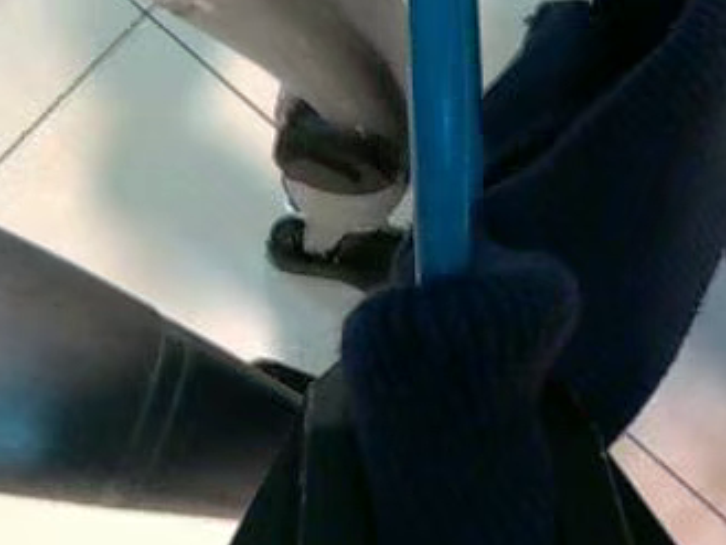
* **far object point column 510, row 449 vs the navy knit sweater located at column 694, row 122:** navy knit sweater located at column 694, row 122
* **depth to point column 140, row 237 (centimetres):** 86.3
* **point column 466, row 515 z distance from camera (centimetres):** 7.3
